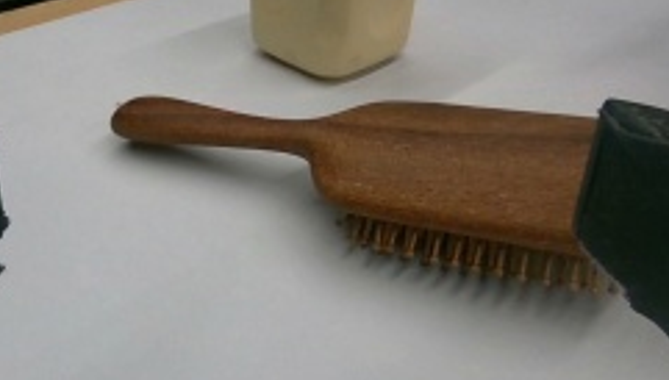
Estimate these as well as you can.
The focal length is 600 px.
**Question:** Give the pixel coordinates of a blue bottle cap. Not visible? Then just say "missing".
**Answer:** missing

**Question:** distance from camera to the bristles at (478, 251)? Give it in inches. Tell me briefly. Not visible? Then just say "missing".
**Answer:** It's about 9.1 in away.

